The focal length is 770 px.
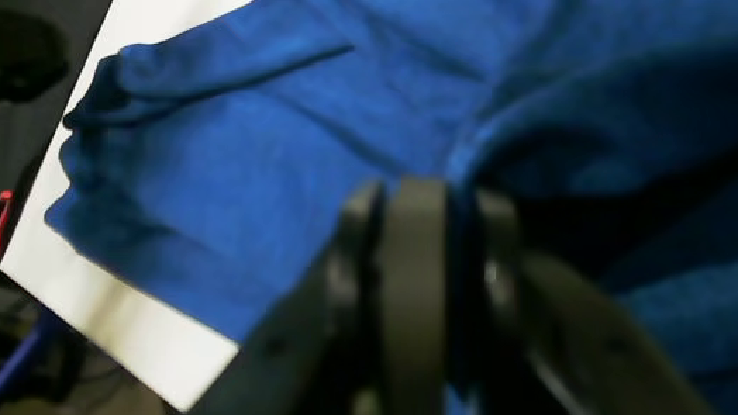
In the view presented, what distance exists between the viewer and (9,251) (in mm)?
633

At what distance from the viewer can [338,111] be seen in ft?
1.220

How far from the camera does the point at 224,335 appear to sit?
388 mm

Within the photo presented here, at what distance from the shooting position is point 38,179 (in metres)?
0.625

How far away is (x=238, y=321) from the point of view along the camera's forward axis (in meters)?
0.377

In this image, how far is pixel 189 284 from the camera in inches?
16.57

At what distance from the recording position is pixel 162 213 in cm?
45.9
